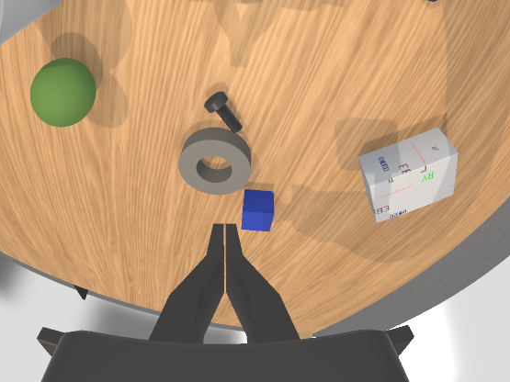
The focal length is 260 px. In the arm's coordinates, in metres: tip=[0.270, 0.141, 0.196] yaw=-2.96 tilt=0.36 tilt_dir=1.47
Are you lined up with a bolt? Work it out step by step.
Bolt: at (220, 106)
Spot straight below the gripper: (239, 116)
Gap right in the picture ≈ -0.014 m
Gap up in the picture ≈ 0.018 m
Picture right, in the arm's axes = (cos(yaw), sin(yaw)) = (cos(-2.96), sin(-2.96)) = (-0.984, -0.181)
Picture up, in the arm's axes = (-sin(yaw), cos(yaw)) = (0.181, -0.984)
Move = gap right × picture right + gap up × picture up = -0.014 × (-0.984, -0.181) + 0.018 × (0.181, -0.984) = (0.017, -0.015) m
Target = tip + move = (0.270, 0.141) + (0.017, -0.015) = (0.287, 0.126) m
Distance to move = √(0.017² + (-0.015)²) = 0.023 m
Lined up (within 0.02 m)? 0.023 ≥ 0.02, so no
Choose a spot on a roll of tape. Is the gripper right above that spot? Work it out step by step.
Roll of tape: at (220, 147)
Spot straight below the gripper: (239, 116)
Gap right in the picture ≈ -0.015 m
Gap up in the picture ≈ -0.019 m
Picture right, in the arm's axes = (cos(yaw), sin(yaw)) = (cos(-2.96), sin(-2.96)) = (-0.984, -0.181)
Picture up, in the arm's axes = (-sin(yaw), cos(yaw)) = (0.181, -0.984)
Move = gap right × picture right + gap up × picture up = -0.015 × (-0.984, -0.181) + (-0.019) × (0.181, -0.984) = (0.011, 0.021) m
Target = tip + move = (0.270, 0.141) + (0.011, 0.021) = (0.281, 0.162) m
Distance to move = √(0.011² + 0.021²) = 0.024 m
Lined up (within 0.02 m)? 0.024 ≥ 0.02, so no
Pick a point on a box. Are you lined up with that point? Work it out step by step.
Box: at (409, 174)
Spot straight below the gripper: (239, 116)
Gap right in the picture ≈ 0.148 m
Gap up in the picture ≈ -0.016 m
Picture right, in the arm's axes = (cos(yaw), sin(yaw)) = (cos(-2.96), sin(-2.96)) = (-0.984, -0.181)
Picture up, in the arm's axes = (-sin(yaw), cos(yaw)) = (0.181, -0.984)
Move = gap right × picture right + gap up × picture up = 0.148 × (-0.984, -0.181) + (-0.016) × (0.181, -0.984) = (-0.149, -0.011) m
Target = tip + move = (0.270, 0.141) + (-0.149, -0.011) = (0.121, 0.130) m
Distance to move = √((-0.149)² + (-0.011)²) = 0.149 m
Lined up (within 0.02 m)? 0.149 ≥ 0.02, so no
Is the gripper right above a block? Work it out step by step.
Block: at (257, 210)
Spot straight below the gripper: (239, 116)
Gap right in the picture ≈ 0.021 m
Gap up in the picture ≈ -0.085 m
Picture right, in the arm's axes = (cos(yaw), sin(yaw)) = (cos(-2.96), sin(-2.96)) = (-0.984, -0.181)
Picture up, in the arm's axes = (-sin(yaw), cos(yaw)) = (0.181, -0.984)
Move = gap right × picture right + gap up × picture up = 0.021 × (-0.984, -0.181) + (-0.085) × (0.181, -0.984) = (-0.036, 0.080) m
Target = tip + move = (0.270, 0.141) + (-0.036, 0.080) = (0.234, 0.221) m
Distance to move = √((-0.036)² + 0.080²) = 0.088 m
Lined up (within 0.02 m)? 0.088 ≥ 0.02, so no
